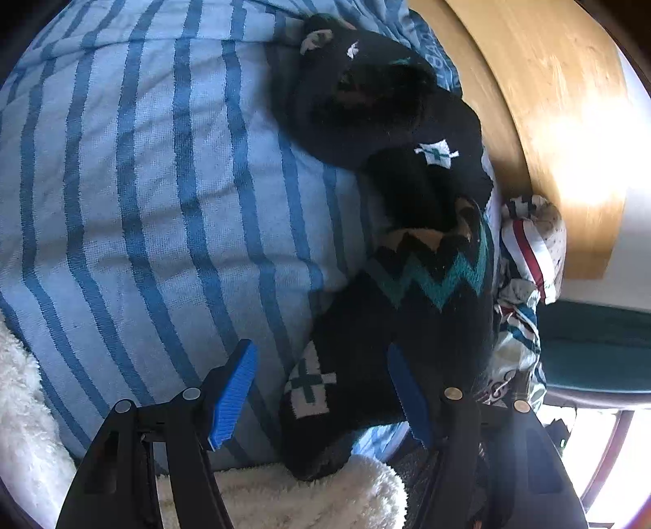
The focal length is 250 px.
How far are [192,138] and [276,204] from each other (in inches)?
2.98

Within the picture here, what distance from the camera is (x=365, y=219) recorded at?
0.736 ft

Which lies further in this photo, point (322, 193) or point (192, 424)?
point (322, 193)

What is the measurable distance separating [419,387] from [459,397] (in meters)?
0.015

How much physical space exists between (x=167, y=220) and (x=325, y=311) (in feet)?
0.447

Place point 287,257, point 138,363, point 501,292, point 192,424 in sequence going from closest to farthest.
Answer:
1. point 192,424
2. point 138,363
3. point 287,257
4. point 501,292

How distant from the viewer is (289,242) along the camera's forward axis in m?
0.178

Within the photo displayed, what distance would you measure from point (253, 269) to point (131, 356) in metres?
0.097

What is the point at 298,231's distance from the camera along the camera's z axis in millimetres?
183

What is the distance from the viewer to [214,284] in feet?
0.461

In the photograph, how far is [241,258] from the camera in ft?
0.505

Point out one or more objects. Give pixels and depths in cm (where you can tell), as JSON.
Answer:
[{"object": "teal chair", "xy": [590, 346]}, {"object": "wooden headboard", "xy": [541, 102]}, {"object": "blue striped blanket", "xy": [143, 183], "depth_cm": 10.8}, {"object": "white fluffy throw", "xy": [309, 497]}, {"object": "black knit sweater", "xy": [411, 285]}]

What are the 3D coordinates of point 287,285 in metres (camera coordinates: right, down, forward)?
(-0.026, 0.009, 0.175)

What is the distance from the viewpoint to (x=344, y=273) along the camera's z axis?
212 millimetres

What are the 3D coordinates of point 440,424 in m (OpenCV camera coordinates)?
(0.036, 0.047, 0.060)

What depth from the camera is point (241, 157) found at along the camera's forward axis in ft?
0.487

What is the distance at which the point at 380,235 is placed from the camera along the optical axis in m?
0.235

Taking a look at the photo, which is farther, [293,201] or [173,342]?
[293,201]
